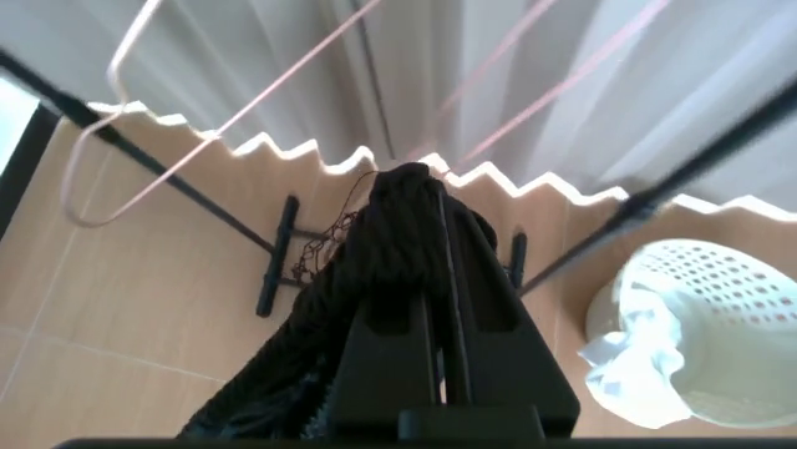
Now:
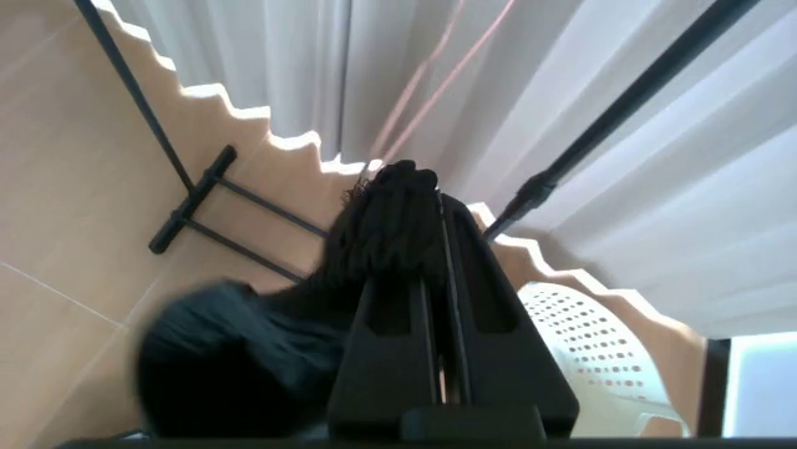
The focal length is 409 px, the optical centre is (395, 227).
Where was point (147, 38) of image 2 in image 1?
[184, 121]
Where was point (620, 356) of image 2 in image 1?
[762, 290]
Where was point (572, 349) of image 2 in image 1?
[698, 291]
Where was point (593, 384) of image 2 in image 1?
[735, 324]
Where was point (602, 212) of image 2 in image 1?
[693, 143]
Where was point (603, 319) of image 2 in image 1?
[729, 258]
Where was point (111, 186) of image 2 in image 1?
[205, 268]
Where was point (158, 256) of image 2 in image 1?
[267, 319]
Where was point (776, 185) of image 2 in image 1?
out of view
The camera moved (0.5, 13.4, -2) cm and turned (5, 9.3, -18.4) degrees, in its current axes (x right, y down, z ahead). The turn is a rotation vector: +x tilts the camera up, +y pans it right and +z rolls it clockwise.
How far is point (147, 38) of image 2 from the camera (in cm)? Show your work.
Same point in image 1: (184, 121)
Lens distortion: small
With the camera's turn undone = (184, 121) rotated by (-5, -9.3, 18.4) degrees = (144, 74)
Parallax in y = 74 - 38 = 36 px
Pixels from centre = 74 - 227 = -153 px
Depth = (focal length · move down - pixels from centre · move ahead) / parallax = (409 · 13.4 - (-153) · (-2)) / 36 = (5480.6 - 306) / 36 = 5174.6 / 36 = 143.7 cm
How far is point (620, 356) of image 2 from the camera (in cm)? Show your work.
Same point in image 1: (762, 290)
Lens distortion: small
With the camera's turn undone = (762, 290) rotated by (-5, -9.3, 18.4) degrees = (626, 411)
Parallax in y = 411 - 356 = 55 px
Pixels from centre = 411 - 227 = 184 px
Depth = (focal length · move down - pixels from centre · move ahead) / parallax = (409 · 13.4 - 184 · (-2)) / 55 = (5480.6 - (-368)) / 55 = 5848.6 / 55 = 106.3 cm
